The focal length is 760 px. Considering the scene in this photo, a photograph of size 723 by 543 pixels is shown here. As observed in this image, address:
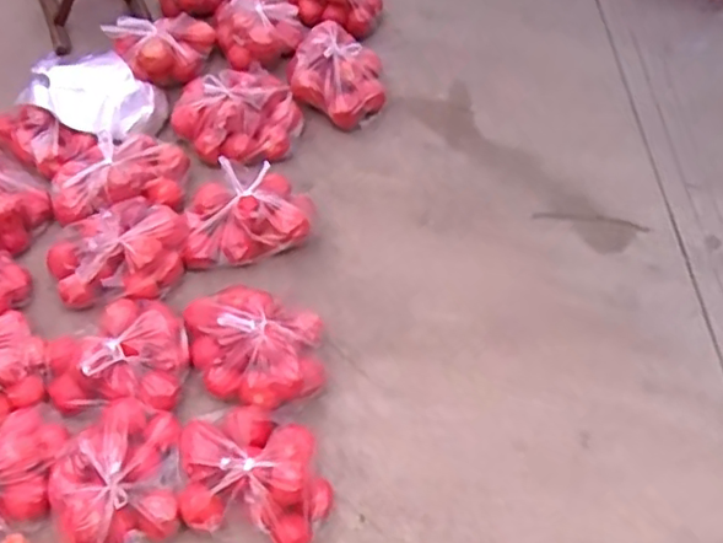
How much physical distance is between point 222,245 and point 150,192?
387mm

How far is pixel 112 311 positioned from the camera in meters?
1.795

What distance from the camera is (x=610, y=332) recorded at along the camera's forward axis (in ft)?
5.371

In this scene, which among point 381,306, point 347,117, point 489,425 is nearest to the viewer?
point 489,425

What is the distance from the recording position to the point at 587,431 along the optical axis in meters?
1.518

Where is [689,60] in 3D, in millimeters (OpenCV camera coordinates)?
(853, -551, 2036)

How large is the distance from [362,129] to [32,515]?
1.281 metres

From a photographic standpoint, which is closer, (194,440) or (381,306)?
(194,440)

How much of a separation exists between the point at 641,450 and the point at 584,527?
196 millimetres

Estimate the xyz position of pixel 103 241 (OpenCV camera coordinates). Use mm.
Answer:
(-612, -72, 1768)

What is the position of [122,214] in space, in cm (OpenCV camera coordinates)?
(-61.0, -14.6, 189.8)

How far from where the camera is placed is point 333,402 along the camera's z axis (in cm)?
154.5

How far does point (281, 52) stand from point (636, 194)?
119.1cm

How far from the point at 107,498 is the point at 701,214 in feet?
4.705

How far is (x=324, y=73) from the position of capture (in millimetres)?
2149

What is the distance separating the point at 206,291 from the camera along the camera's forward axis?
1.809 meters

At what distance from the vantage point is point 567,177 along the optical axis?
186.5 cm

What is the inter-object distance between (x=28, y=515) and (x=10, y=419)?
233 millimetres

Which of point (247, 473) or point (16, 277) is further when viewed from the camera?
point (16, 277)

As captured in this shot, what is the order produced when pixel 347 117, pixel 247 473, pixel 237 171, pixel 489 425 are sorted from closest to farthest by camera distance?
pixel 247 473 < pixel 489 425 < pixel 237 171 < pixel 347 117

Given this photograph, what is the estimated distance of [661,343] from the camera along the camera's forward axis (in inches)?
63.73

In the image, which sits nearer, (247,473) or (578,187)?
(247,473)

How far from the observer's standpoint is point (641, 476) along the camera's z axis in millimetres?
1453
